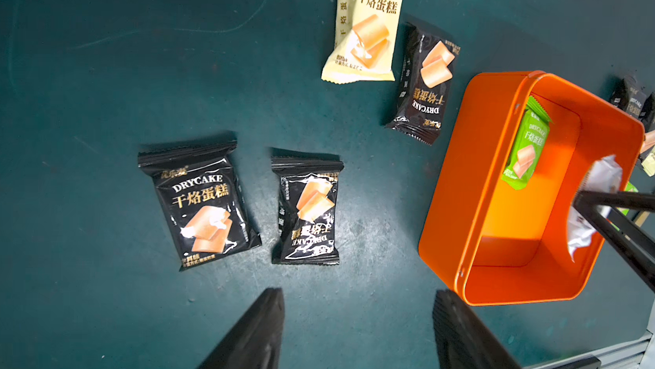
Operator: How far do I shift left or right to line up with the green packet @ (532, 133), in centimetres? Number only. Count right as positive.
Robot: +16.7
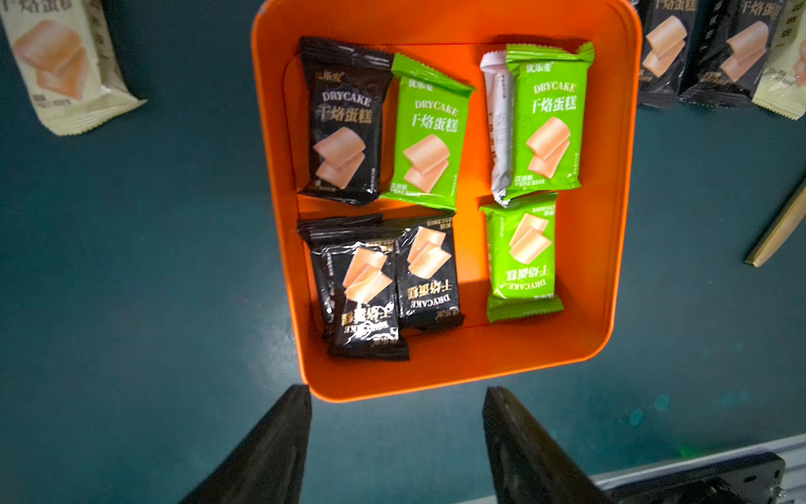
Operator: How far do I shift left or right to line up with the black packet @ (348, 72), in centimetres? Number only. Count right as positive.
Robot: -2.9
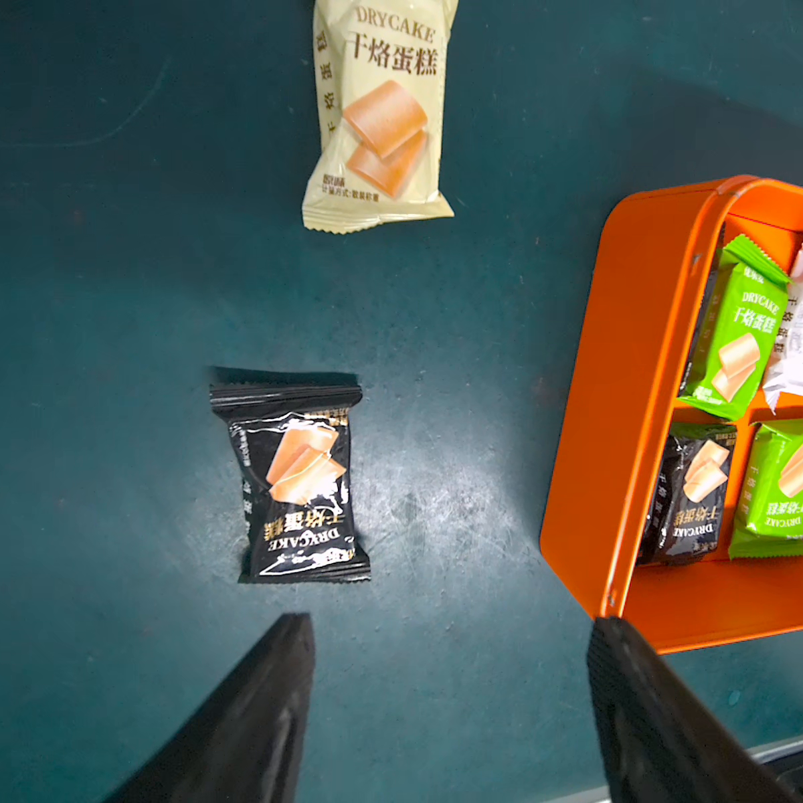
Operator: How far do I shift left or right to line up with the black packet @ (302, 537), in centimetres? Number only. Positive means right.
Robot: -6.0
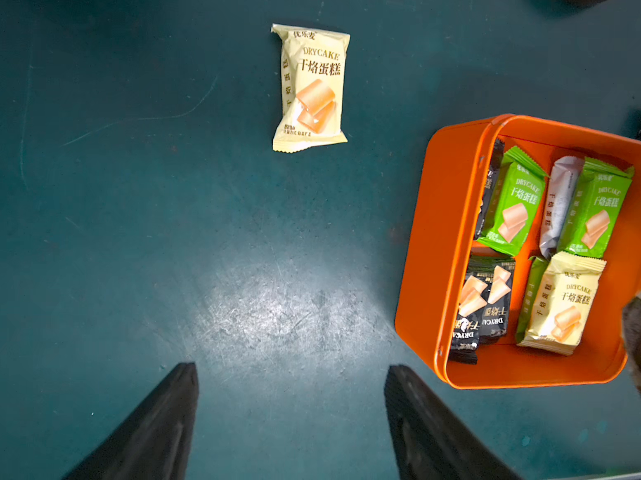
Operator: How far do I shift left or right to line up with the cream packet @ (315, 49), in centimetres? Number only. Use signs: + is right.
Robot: +1.4
